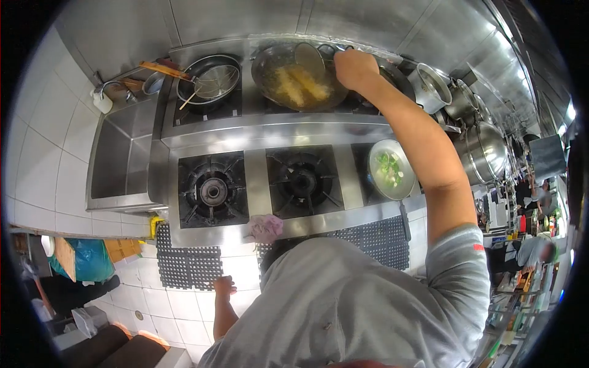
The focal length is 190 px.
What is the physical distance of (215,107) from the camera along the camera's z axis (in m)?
0.68

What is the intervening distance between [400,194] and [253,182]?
2.230 feet

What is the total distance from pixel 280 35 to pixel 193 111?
0.53 metres

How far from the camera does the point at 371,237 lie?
1.65m

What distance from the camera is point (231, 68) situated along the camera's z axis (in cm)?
70.3

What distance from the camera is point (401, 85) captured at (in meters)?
0.82

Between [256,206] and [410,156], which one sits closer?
[410,156]

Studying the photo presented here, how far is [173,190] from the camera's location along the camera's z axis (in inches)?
26.81

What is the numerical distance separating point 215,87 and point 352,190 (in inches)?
29.87

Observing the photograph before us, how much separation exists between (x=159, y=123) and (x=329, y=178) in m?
0.77

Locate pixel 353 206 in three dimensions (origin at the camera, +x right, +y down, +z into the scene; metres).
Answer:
(0.260, 0.111, 0.804)

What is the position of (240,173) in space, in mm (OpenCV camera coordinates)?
(-222, -33, 751)

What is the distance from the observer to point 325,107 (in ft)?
2.39

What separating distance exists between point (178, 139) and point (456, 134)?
189.0cm

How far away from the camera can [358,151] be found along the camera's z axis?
2.830ft

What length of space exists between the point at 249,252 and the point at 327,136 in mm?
1087

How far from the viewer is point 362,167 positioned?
850 millimetres

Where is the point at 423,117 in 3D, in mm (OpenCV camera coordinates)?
(216, -108, 250)

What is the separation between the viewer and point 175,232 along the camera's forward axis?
66.2 centimetres
